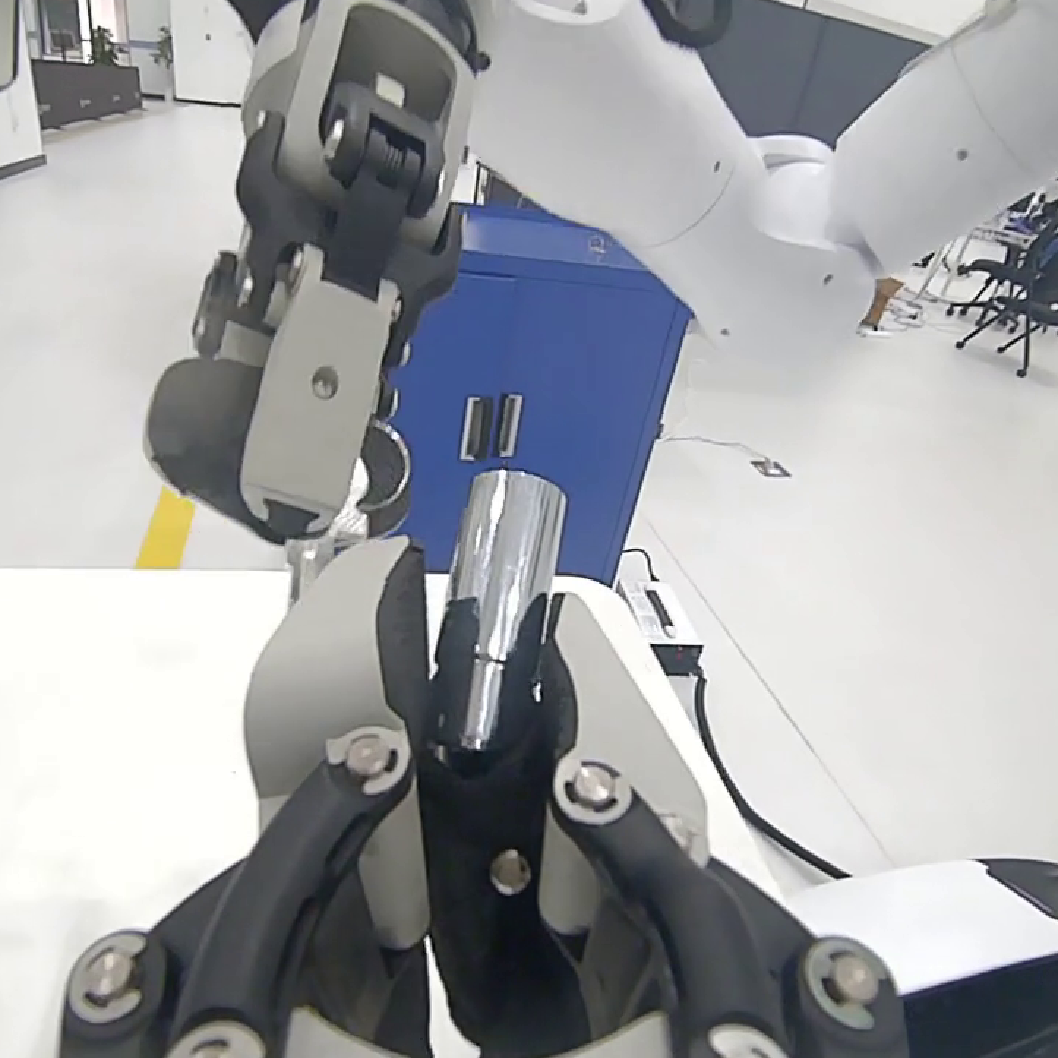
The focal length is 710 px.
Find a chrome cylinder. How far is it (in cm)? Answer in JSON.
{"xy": [505, 555], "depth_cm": 12.2}
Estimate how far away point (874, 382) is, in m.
3.847
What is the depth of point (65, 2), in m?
5.290
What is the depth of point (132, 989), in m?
0.071
